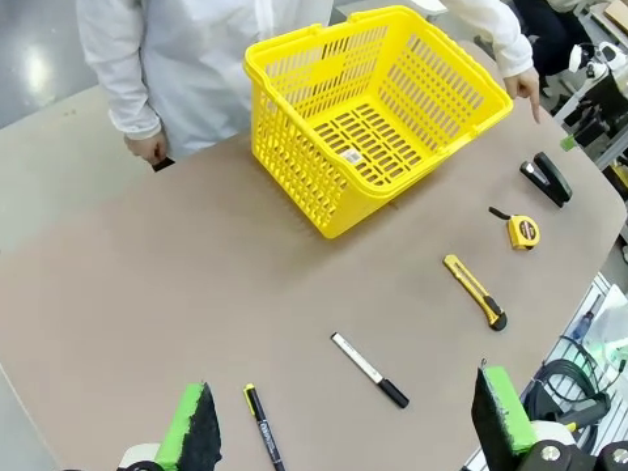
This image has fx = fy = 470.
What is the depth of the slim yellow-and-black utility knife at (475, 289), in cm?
73.9
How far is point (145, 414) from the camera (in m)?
0.509
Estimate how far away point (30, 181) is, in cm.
155.3
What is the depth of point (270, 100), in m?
0.563
